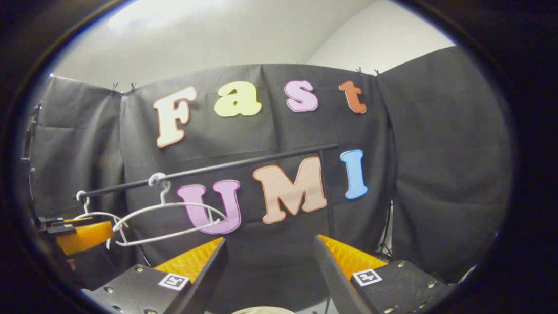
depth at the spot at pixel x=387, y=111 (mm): 933
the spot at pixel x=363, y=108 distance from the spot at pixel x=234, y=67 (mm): 779
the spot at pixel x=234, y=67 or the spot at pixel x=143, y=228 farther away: spot at pixel x=234, y=67
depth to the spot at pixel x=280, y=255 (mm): 669
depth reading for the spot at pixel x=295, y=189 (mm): 720
